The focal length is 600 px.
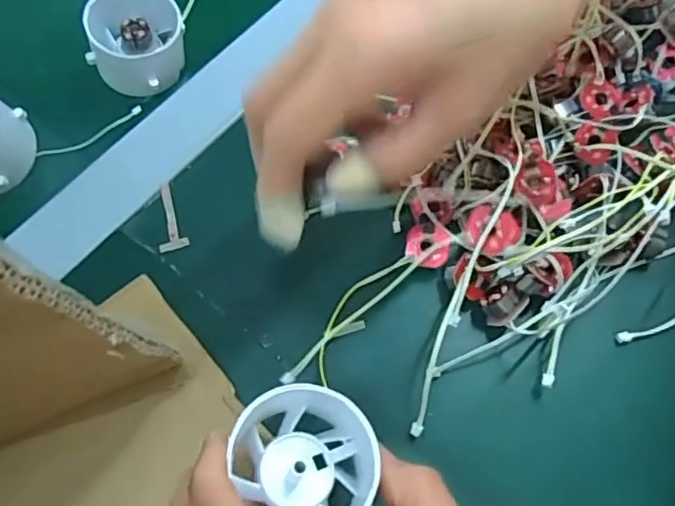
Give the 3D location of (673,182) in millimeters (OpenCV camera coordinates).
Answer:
(144, -30, 268)

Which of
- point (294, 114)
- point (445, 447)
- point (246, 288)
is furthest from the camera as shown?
point (246, 288)

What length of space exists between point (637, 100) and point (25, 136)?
310mm

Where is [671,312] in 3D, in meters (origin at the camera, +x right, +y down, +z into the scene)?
(0.150, 0.027, 0.280)

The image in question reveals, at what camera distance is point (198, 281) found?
0.286 m

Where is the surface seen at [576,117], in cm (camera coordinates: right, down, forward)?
(11.2, -6.4, 29.0)

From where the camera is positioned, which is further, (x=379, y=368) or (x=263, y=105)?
(x=379, y=368)

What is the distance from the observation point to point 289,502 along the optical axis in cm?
21.1

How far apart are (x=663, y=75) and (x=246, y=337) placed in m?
0.253

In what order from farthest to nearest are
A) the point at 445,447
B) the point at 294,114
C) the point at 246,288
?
1. the point at 246,288
2. the point at 445,447
3. the point at 294,114

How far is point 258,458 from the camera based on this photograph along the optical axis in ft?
0.709

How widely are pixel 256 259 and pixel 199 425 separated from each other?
0.083 meters

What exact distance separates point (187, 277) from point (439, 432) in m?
0.135

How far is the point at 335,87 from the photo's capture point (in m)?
0.185

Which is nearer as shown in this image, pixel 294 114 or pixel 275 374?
pixel 294 114

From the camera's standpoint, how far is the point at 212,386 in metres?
0.256

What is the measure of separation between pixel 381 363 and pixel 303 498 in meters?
0.081

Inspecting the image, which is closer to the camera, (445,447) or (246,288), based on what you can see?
(445,447)

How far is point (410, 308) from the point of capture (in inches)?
11.20

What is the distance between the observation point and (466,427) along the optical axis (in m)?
0.261

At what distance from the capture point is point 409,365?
274mm

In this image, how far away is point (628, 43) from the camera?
30.7 centimetres
